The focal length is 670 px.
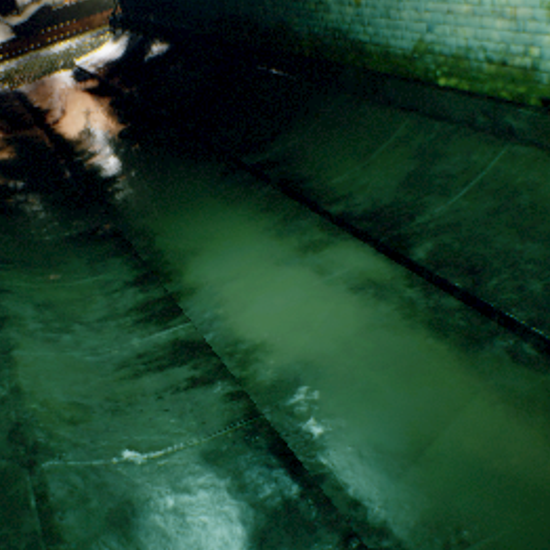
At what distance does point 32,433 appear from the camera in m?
3.67

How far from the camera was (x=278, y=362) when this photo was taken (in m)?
4.62

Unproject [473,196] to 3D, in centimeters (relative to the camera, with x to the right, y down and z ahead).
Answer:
(152, -61, 561)

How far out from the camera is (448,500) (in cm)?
343

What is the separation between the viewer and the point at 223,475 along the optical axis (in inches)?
142

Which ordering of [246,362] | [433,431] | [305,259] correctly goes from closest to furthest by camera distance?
[433,431] → [246,362] → [305,259]

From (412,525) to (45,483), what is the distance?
1849 mm

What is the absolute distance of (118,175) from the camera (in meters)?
8.55

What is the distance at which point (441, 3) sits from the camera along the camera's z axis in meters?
6.12

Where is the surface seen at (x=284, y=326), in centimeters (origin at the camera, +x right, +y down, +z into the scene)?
(4, 39, 497)

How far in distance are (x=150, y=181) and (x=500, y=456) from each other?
18.4ft

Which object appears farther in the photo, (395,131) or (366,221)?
(395,131)

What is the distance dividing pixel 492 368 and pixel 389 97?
3.80 metres

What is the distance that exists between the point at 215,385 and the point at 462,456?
1.53 meters

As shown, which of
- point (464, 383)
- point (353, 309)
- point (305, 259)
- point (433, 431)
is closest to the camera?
point (433, 431)

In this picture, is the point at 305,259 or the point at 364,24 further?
the point at 364,24

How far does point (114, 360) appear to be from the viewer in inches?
183

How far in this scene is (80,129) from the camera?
10.9m

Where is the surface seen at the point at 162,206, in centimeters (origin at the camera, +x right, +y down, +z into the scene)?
(-128, -74, 736)

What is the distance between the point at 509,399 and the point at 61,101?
11294 mm

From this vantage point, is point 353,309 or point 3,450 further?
point 353,309

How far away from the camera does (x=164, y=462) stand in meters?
3.70

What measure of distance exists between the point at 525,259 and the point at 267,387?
1.97 m
